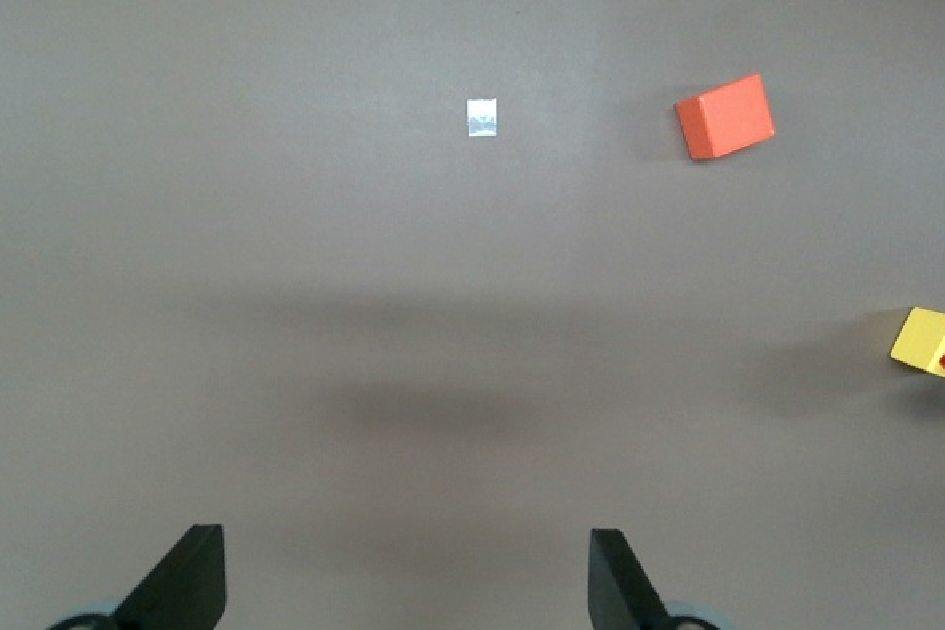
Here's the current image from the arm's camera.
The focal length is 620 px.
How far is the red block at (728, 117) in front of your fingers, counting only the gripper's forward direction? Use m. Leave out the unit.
0.33
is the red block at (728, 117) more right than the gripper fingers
yes
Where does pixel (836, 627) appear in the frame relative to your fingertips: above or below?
below
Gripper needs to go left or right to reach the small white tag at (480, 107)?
right
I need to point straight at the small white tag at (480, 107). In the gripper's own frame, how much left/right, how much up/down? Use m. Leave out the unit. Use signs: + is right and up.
(0.04, 0.20)
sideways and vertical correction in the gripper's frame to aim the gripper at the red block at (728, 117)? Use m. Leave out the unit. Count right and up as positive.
(0.23, 0.18)
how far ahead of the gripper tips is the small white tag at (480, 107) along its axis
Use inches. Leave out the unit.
15
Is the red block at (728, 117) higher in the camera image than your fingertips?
yes
